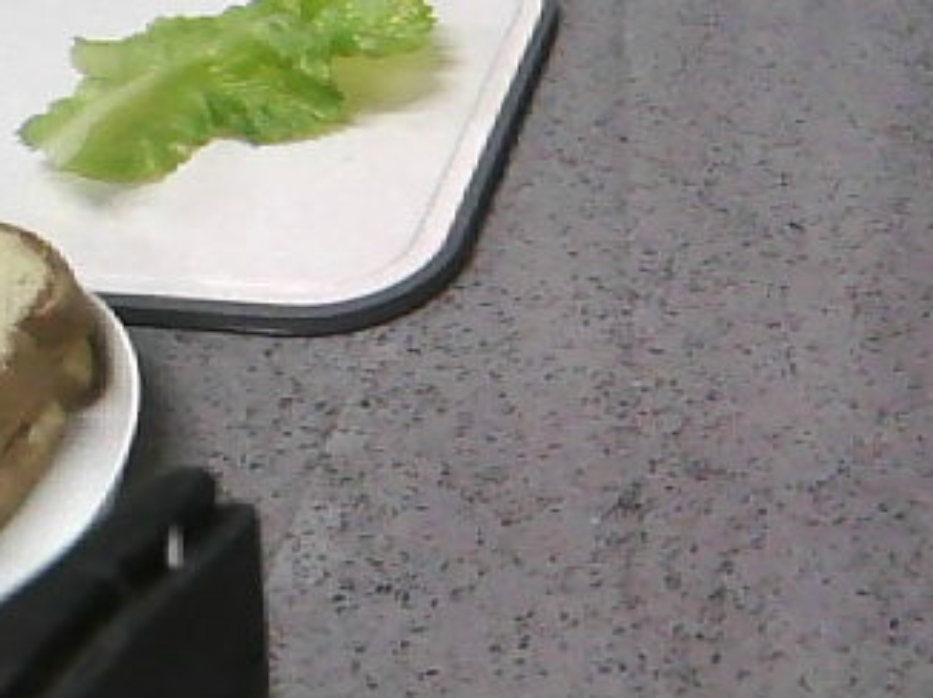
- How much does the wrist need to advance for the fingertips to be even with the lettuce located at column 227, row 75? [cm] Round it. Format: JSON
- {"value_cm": 39}
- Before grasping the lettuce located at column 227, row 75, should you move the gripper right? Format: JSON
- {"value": false}
